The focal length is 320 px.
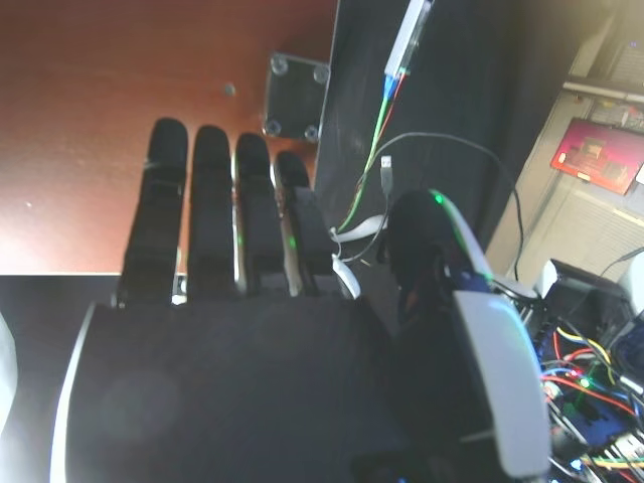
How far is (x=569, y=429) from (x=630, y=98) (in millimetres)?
2399

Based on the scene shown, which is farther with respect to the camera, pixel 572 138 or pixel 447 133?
pixel 572 138

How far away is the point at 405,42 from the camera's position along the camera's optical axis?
0.381 m

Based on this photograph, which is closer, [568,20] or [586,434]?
[586,434]

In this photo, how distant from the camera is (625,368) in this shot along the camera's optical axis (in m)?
0.302

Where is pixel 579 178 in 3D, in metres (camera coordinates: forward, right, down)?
(2.127, 1.759, -0.558)

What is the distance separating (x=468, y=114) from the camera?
0.950 metres

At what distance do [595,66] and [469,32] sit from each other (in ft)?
6.688

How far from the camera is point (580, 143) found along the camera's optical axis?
2091 mm

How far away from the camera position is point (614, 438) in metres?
0.285

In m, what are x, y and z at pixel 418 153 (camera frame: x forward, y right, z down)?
(0.973, 0.288, -0.323)

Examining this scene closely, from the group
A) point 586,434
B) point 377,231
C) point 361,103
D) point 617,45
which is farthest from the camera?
point 617,45

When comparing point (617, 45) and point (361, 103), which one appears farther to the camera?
point (617, 45)

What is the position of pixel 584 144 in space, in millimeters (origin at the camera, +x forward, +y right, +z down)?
(2061, 1749, -774)

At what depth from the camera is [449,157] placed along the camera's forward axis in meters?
1.015

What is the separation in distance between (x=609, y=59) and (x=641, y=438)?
2751mm

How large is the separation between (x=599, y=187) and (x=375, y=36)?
212.3 centimetres

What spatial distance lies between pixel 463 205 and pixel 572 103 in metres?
1.897

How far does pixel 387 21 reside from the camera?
731 millimetres

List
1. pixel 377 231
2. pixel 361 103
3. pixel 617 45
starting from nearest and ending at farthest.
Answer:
pixel 377 231, pixel 361 103, pixel 617 45

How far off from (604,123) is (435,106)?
1879mm

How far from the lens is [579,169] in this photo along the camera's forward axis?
6.860 feet

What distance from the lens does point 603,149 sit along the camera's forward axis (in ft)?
6.387
